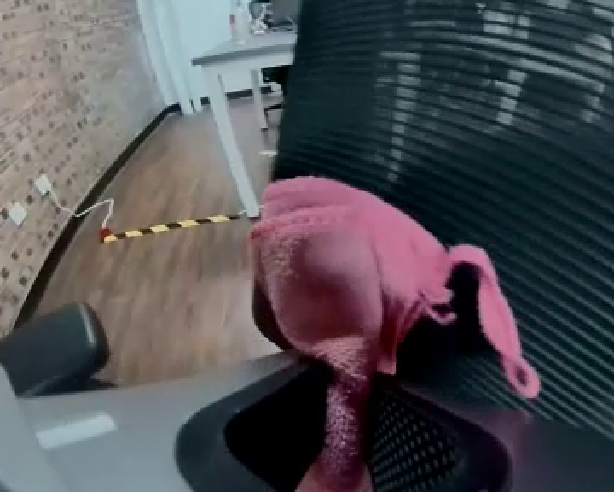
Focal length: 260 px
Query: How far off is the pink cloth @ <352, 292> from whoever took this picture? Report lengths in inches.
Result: 3.6 inches
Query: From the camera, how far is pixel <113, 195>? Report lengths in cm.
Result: 162.3 centimetres
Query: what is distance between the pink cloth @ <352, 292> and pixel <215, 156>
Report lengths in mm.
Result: 1916 millimetres
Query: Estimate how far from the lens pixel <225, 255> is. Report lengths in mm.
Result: 1134 millimetres
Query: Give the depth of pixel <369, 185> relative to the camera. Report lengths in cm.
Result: 10.1 centimetres
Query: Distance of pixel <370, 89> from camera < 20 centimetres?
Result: Yes
